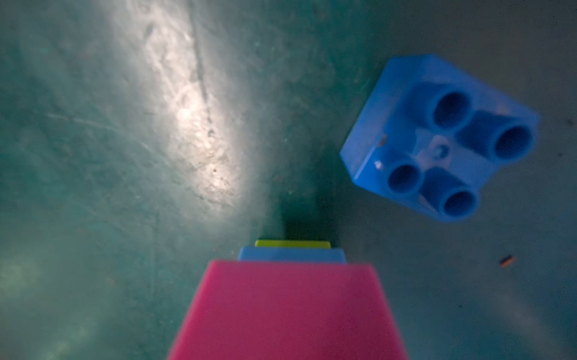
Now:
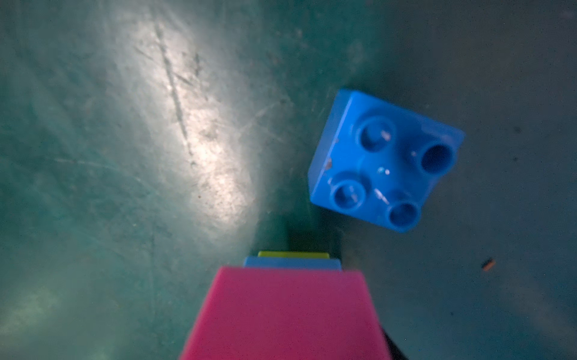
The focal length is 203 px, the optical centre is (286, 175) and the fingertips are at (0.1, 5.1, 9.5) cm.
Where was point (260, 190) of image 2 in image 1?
[283, 168]
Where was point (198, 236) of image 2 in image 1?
[209, 214]
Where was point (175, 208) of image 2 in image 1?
[185, 182]
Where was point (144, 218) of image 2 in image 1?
[149, 190]
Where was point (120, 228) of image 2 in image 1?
[121, 199]
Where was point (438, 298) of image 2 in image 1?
[449, 292]
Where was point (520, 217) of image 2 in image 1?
[550, 216]
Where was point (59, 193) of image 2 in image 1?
[50, 155]
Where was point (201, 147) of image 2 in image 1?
[222, 114]
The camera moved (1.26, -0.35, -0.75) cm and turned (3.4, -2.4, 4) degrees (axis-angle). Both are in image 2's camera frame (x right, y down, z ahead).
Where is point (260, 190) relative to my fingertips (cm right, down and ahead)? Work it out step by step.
In image 1: (283, 168)
Lens distortion: small
Corrected for the turn = (283, 168) rotated by (-3.4, 2.4, -4) degrees = (291, 180)
Shift in x = 291 - 260 = 31 px
Pixels from centre = 291 - 286 = 5 px
Depth = (focal length * move right - pixels from centre * move ahead) / shift = (203 * 1.26 - 5 * (-0.75)) / 31 = (255.78 - (-3.75)) / 31 = 259.53 / 31 = 8.4 cm
Right of the camera = (x - centre x) * depth / focal length = (260 - 286) * 8.4 / 203 = -1.1 cm
Down from the camera = (y - centre y) * depth / focal length = (190 - 175) * 8.4 / 203 = 0.6 cm
Offset = (right, down, depth) - fingertips = (-1.1, 0.6, 8.4) - (0.1, 5.1, 9.5) = (-1.2, -4.5, -1.1) cm
Would closing now pinch that exact spot? no
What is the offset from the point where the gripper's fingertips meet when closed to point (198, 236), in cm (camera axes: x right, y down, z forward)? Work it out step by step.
In image 1: (209, 214)
Lens distortion: small
Corrected for the turn = (209, 214) rotated by (-3.4, 2.4, -4) degrees = (221, 231)
Shift in x = 221 - 198 = 23 px
Pixels from centre = 221 - 286 = -65 px
Depth = (focal length * move right - pixels from centre * move ahead) / shift = (203 * 1.26 - (-65) * (-0.75)) / 23 = (255.78 - 48.75) / 23 = 207.03 / 23 = 9.0 cm
Right of the camera = (x - centre x) * depth / focal length = (198 - 286) * 9.0 / 203 = -3.9 cm
Down from the camera = (y - centre y) * depth / focal length = (236 - 175) * 9.0 / 203 = 2.7 cm
Offset = (right, down, depth) - fingertips = (-3.9, 2.7, 9.0) - (0.1, 5.1, 9.5) = (-4.0, -2.4, -0.5) cm
Would closing now pinch that exact spot? no
